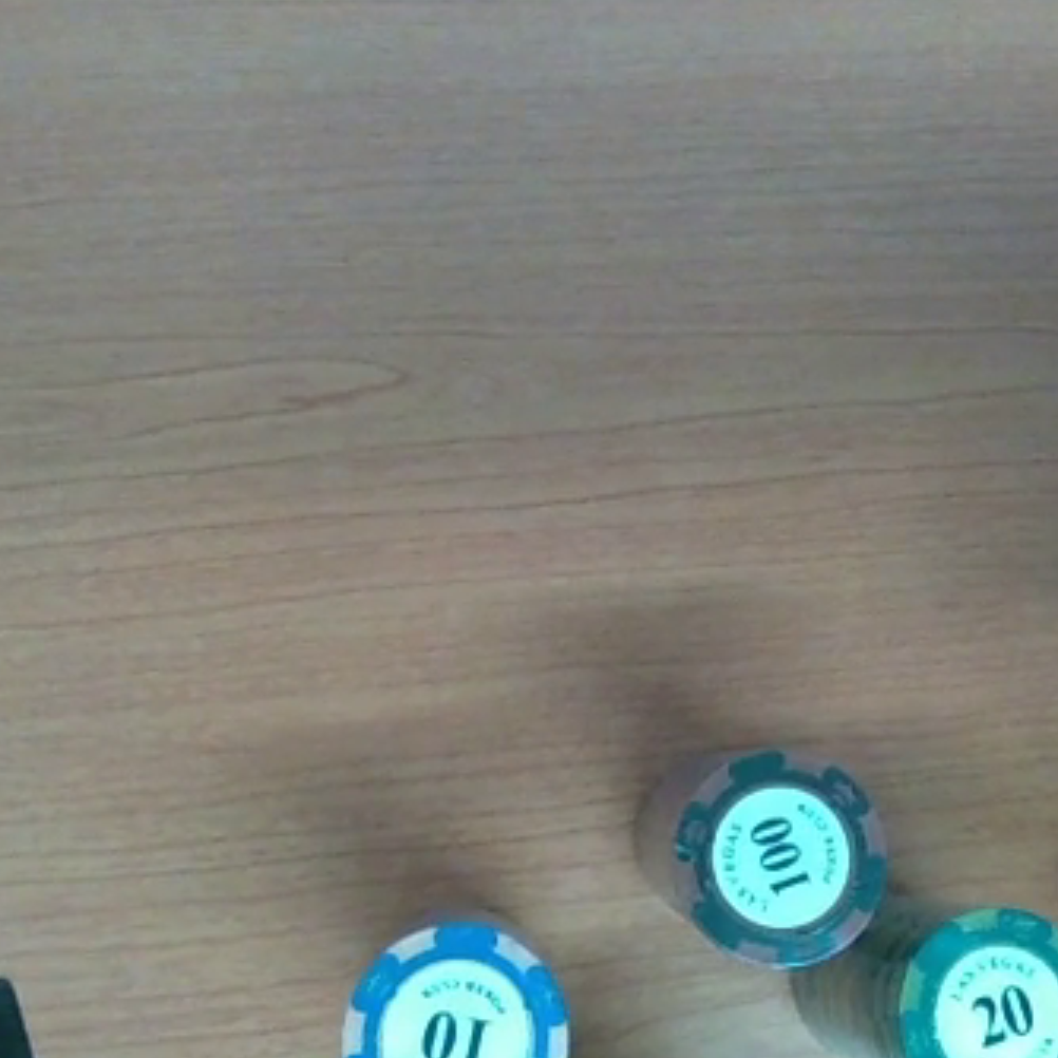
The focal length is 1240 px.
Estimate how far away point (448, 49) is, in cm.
32.3
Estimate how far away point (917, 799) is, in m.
0.301
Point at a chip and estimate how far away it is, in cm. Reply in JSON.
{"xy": [457, 1015], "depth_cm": 21.8}
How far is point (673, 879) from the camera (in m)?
0.233
